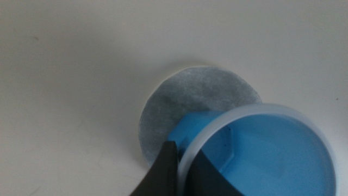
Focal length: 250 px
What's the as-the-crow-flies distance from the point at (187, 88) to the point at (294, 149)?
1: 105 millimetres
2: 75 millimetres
2

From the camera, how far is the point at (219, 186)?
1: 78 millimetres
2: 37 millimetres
1

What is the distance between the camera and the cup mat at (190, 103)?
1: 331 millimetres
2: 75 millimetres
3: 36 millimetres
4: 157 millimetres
4

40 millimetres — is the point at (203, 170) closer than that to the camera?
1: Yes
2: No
2

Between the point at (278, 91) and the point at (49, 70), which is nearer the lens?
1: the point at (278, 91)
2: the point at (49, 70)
2

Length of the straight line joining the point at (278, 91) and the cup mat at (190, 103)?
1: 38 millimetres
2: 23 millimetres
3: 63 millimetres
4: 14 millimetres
3

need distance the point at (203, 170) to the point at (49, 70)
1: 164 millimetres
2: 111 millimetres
2

